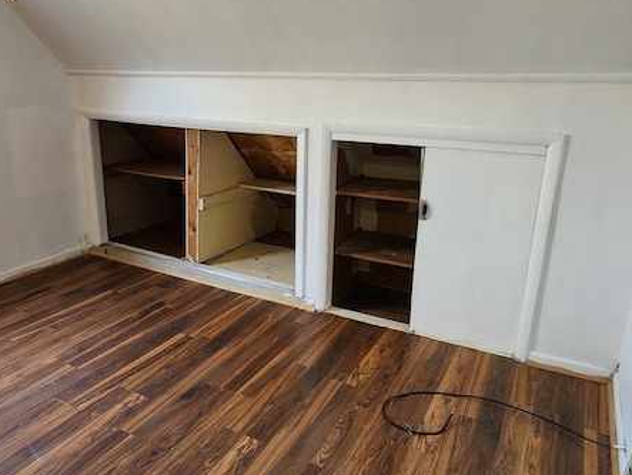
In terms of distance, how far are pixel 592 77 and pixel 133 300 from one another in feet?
10.00

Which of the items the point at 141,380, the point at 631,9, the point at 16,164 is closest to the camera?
the point at 631,9

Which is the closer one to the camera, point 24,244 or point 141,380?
point 141,380

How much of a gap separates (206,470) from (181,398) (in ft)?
1.66

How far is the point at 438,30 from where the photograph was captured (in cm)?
244

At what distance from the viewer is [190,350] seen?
2.89m

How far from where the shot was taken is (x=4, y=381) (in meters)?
2.52

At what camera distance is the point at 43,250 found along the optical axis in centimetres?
405

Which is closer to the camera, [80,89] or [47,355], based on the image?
[47,355]

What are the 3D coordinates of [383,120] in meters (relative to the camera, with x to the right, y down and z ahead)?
(0.38, -0.67, 2.93)

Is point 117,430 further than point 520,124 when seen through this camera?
No

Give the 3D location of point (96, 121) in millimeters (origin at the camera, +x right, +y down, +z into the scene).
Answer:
(-1867, -979, 4179)

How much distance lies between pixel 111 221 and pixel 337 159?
2.62 m

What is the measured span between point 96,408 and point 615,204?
2700 mm

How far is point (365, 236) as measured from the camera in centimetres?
381

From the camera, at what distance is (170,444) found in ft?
7.03

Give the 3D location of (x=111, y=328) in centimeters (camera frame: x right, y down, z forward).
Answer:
(-129, 58, 310)

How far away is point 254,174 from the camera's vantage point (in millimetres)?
4596

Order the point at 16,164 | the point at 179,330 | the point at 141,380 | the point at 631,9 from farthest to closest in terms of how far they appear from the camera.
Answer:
the point at 16,164
the point at 179,330
the point at 141,380
the point at 631,9

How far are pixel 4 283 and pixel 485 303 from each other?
3.44 metres

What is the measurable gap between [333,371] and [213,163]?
2068 mm

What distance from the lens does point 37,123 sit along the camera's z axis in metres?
3.84

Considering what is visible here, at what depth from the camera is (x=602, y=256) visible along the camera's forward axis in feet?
8.58
